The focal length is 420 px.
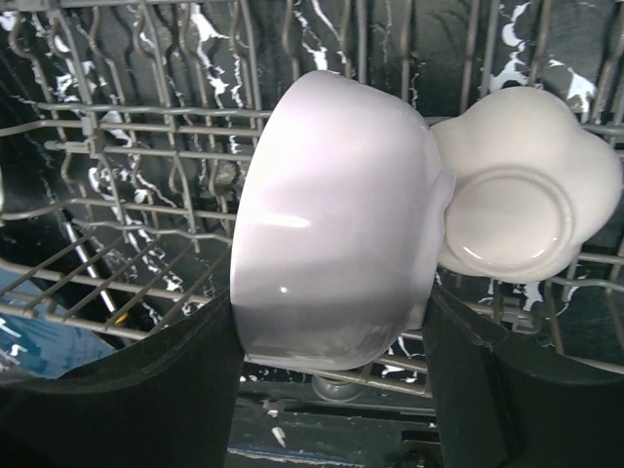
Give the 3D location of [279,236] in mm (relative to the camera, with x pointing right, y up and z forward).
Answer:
(-8, -1, 113)

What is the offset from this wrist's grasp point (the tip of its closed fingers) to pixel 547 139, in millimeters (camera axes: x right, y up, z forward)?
(81, 56, 6)

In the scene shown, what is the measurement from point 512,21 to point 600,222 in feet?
0.309

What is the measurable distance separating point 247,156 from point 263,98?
3.7 centimetres

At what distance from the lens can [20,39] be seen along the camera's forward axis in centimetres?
28.0

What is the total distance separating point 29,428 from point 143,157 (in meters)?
0.267

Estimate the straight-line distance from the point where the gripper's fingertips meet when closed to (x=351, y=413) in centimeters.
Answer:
25.9

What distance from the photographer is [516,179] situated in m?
0.161

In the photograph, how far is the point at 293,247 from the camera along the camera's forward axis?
11.4cm

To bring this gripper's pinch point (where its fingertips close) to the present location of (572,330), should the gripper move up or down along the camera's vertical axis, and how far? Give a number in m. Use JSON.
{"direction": "down", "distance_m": 0.038}

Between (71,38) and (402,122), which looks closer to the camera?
(402,122)

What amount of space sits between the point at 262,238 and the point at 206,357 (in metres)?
0.033

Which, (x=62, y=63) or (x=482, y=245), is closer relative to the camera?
(x=482, y=245)

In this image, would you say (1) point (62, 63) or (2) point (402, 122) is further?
(1) point (62, 63)

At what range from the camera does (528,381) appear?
2.51 inches

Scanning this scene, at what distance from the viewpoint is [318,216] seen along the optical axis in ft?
0.369

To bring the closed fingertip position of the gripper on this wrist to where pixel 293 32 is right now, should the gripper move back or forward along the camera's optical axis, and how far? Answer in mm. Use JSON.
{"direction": "forward", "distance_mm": 66}

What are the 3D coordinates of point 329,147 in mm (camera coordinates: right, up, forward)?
(5, 23, 113)

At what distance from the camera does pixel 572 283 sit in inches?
8.72

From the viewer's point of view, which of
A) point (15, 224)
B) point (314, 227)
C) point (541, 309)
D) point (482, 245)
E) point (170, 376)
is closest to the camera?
point (170, 376)

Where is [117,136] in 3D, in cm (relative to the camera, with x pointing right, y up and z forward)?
(-13.0, 6.5, 29.3)

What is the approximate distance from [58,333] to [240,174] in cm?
28.2

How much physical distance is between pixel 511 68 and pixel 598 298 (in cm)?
14.0

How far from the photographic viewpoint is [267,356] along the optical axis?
131mm

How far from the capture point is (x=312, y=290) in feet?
0.381

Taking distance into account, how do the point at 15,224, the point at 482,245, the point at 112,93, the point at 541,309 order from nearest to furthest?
the point at 482,245 → the point at 541,309 → the point at 112,93 → the point at 15,224

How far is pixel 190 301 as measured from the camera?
1.145ft
